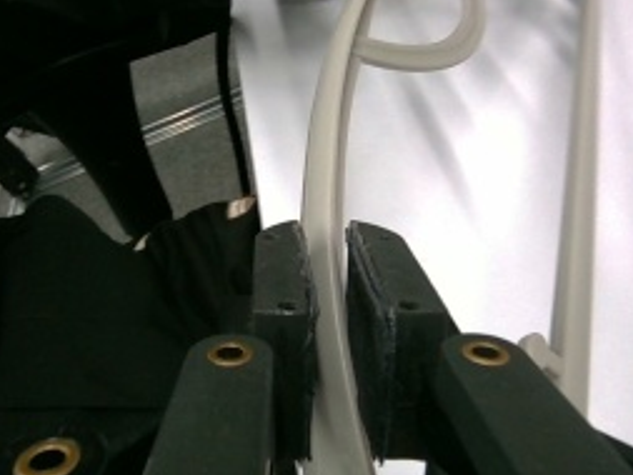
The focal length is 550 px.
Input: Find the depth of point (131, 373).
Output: 310 millimetres
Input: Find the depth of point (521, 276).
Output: 228 millimetres
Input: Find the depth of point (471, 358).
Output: 71 millimetres
